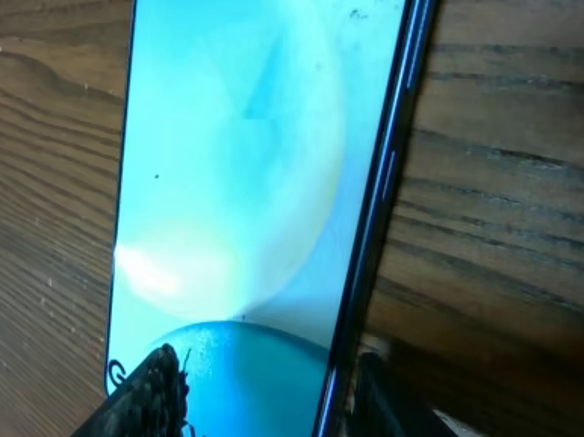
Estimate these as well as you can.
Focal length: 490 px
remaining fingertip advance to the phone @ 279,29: 3 centimetres
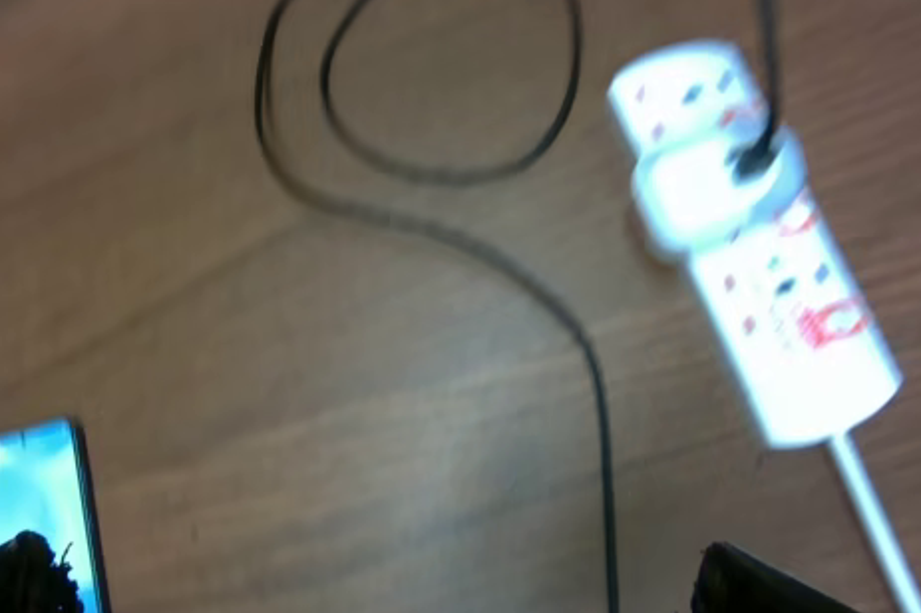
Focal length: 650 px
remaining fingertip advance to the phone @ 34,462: 27 centimetres
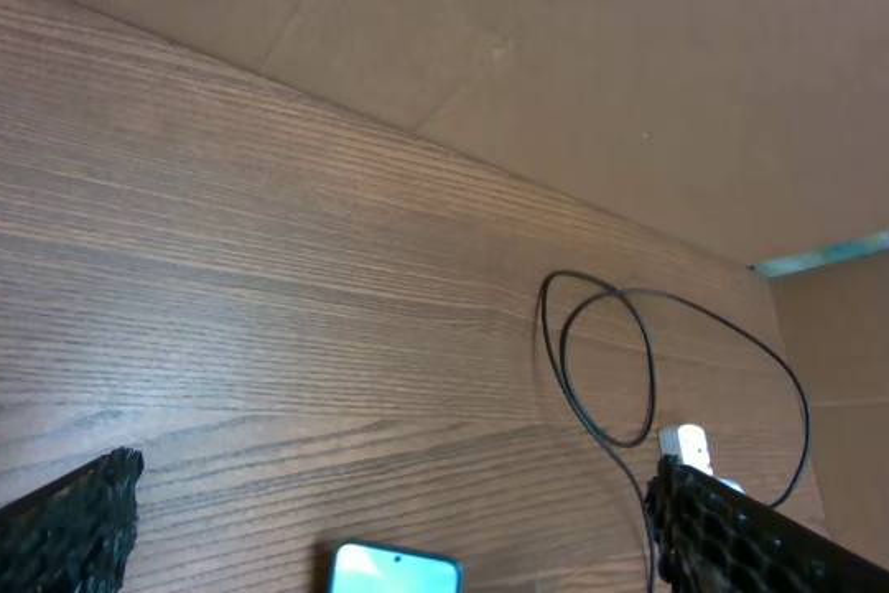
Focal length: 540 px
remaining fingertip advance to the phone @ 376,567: 16 centimetres
